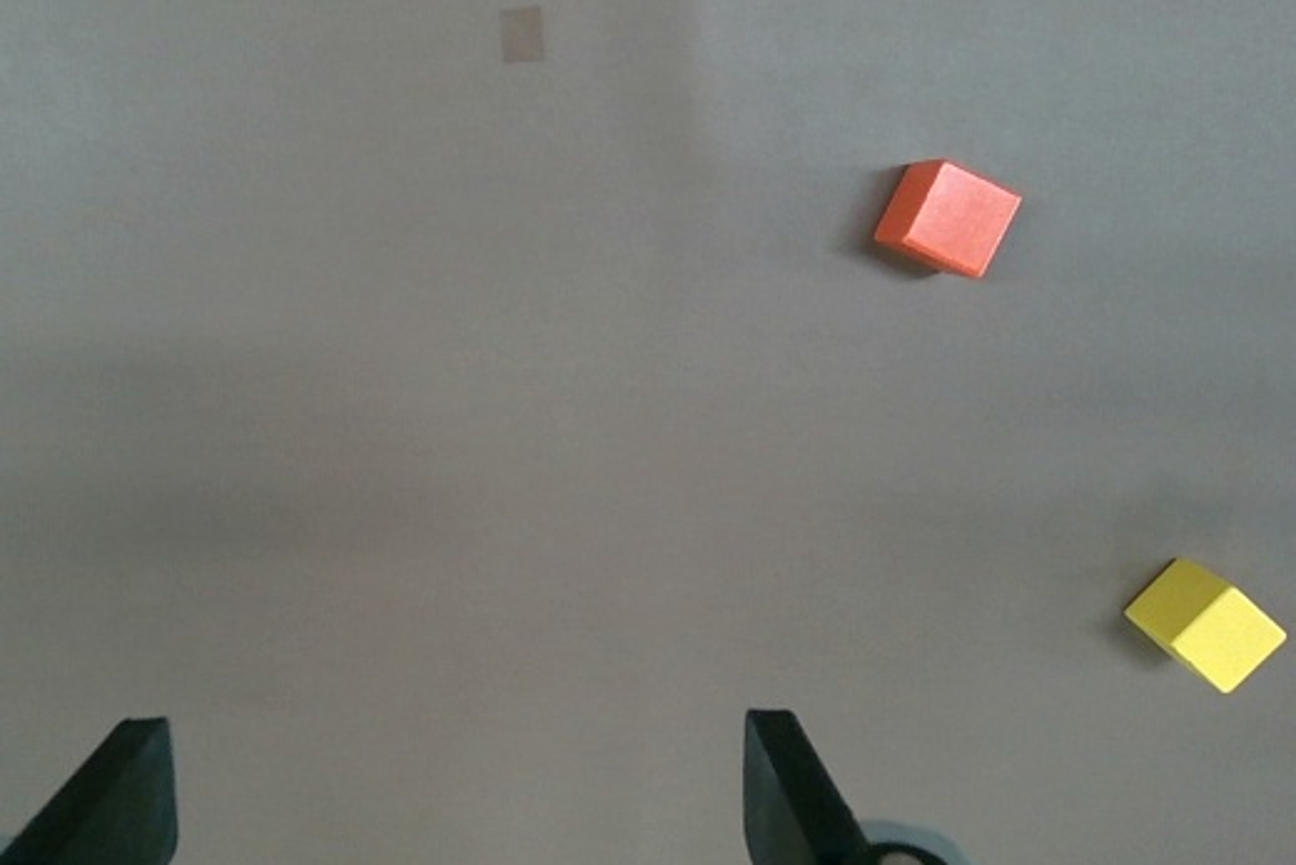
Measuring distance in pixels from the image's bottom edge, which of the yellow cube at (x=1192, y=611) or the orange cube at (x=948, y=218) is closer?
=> the yellow cube
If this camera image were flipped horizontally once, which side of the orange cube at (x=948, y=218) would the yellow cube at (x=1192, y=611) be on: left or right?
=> left
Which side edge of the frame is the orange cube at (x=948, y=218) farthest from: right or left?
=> left
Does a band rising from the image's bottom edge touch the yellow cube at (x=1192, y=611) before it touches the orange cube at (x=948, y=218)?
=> yes
